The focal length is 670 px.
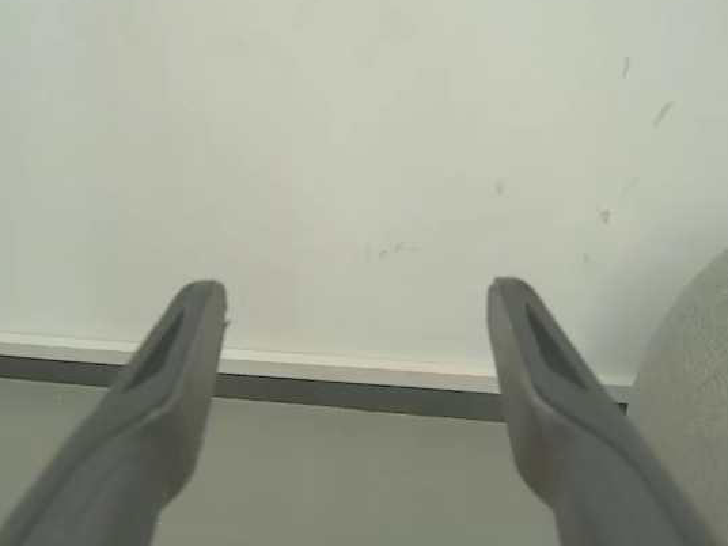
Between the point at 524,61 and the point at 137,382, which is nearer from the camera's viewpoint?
the point at 137,382

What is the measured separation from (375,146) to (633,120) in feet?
0.663

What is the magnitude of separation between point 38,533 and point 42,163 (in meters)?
0.631

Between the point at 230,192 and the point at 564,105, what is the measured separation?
295mm

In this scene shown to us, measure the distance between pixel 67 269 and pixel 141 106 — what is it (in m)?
0.215

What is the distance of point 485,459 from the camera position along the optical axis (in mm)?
645

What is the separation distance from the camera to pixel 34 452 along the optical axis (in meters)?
0.698

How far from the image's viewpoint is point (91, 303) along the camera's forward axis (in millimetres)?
704

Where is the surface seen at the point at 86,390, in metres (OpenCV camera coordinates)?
(-0.322, 0.135, 0.767)

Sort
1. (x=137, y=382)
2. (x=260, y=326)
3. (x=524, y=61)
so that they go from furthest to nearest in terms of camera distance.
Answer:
1. (x=260, y=326)
2. (x=524, y=61)
3. (x=137, y=382)

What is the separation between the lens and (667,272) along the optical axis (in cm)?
55.4

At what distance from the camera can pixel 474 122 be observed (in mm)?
521

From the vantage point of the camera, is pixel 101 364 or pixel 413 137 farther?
pixel 101 364

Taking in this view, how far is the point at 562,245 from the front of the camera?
0.561 m

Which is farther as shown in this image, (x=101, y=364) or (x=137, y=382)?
(x=101, y=364)

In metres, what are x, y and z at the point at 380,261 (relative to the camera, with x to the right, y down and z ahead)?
(0.016, -0.012, 0.605)

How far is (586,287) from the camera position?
22.71 inches

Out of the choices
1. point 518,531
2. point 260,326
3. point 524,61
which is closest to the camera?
point 524,61

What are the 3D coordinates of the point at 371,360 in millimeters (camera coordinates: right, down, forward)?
(8, 88, 668)

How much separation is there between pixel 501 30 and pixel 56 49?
368mm

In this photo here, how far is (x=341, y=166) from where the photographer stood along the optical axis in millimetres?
563

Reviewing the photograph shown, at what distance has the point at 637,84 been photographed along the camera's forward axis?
481mm

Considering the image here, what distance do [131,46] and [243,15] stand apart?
4.09 inches
